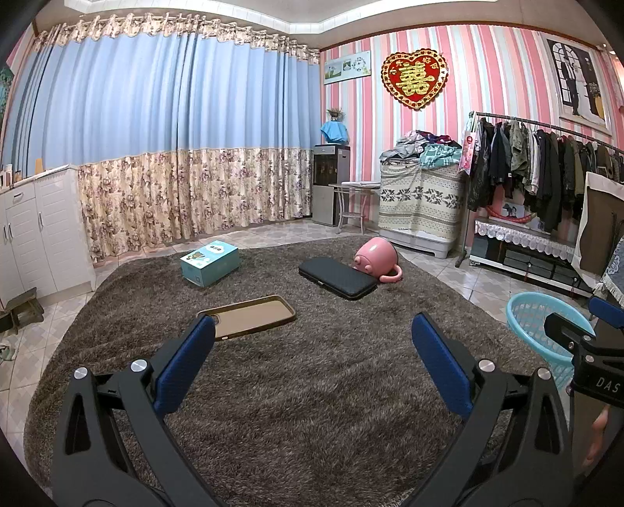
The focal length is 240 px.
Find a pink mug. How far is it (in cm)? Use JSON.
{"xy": [378, 257], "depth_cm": 45.3}
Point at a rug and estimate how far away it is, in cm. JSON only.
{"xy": [323, 409], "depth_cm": 19.7}
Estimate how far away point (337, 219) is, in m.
2.960
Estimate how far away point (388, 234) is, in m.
2.259
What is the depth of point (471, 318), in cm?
31.5
